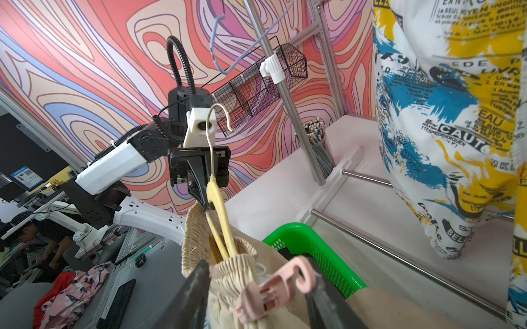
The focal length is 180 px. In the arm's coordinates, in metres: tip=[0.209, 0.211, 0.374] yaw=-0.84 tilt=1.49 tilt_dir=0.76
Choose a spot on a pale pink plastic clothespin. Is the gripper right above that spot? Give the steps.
Pale pink plastic clothespin: pixel (275, 298)
Where the gripper would land: (266, 283)
Error right in the image ≈ 0.002 m
Error up in the image ≈ -0.004 m
Image right, in the arm's axes = (cos(yaw), sin(yaw)) = (cos(-0.84), sin(-0.84)) = (0.667, -0.745)
Image up, in the arm's axes = (-sin(yaw), cos(yaw)) = (0.745, 0.667)
Move = error right × image right + error up × image up = 0.002 × (0.667, -0.745) + (-0.004) × (0.745, 0.667) = (-0.002, -0.004) m
Target = tip + move = (0.209, 0.211) + (-0.002, -0.004) = (0.207, 0.207) m
Length of the move = √((-0.002)² + (-0.004)²) = 0.004 m
Lined up (within 0.02 m)? 0.004 < 0.02, so yes
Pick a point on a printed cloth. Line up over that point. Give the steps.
Printed cloth: pixel (451, 54)
Where the gripper would land: (266, 283)
Error right in the image ≈ 0.228 m
Error up in the image ≈ 0.175 m
Image right, in the arm's axes = (cos(yaw), sin(yaw)) = (cos(-0.84), sin(-0.84)) = (0.667, -0.745)
Image up, in the arm's axes = (-sin(yaw), cos(yaw)) = (0.745, 0.667)
Move = error right × image right + error up × image up = 0.228 × (0.667, -0.745) + 0.175 × (0.745, 0.667) = (0.282, -0.053) m
Target = tip + move = (0.209, 0.211) + (0.282, -0.053) = (0.491, 0.158) m
Length of the move = √(0.282² + (-0.053)²) = 0.287 m
Lined up before moving (within 0.02 m)? 0.287 ≥ 0.02, so no
